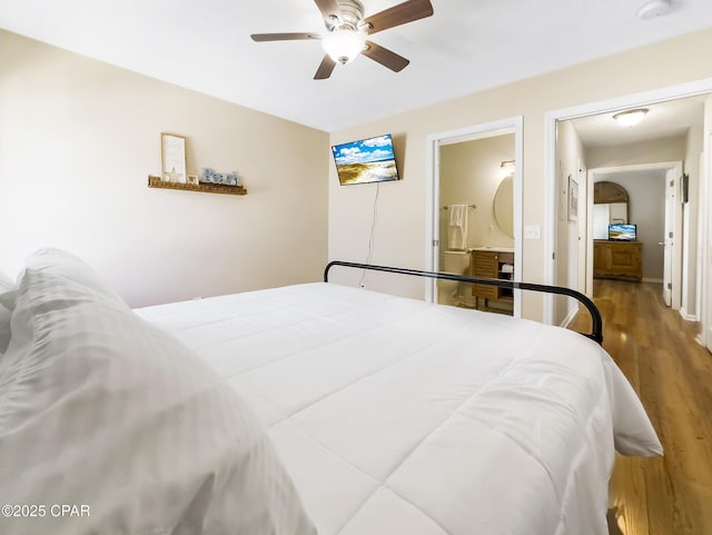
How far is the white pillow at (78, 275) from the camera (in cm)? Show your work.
Edge pixels: (23, 265), (129, 307)
Actual size ~ 39.0 cm
Apparent size = sqrt((129 - 23)**2 + (307 - 265)**2) = 114 px
Focal length ~ 330 px
Depth = focal length * actual size / apparent size = 330 * 39.0 / 114 = 112.9 cm
